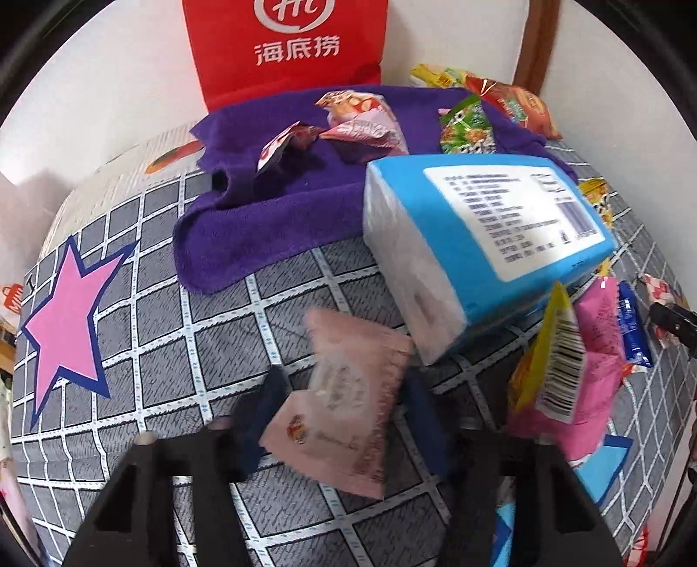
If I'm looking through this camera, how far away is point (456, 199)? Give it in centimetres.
9.8 centimetres.
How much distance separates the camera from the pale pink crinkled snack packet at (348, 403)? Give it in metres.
0.090 metres.
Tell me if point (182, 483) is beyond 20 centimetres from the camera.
No.
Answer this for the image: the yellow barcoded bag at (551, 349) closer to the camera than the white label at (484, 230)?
Yes.
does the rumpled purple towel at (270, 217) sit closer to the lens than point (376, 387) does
No.
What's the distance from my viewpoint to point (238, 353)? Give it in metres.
0.126 metres.
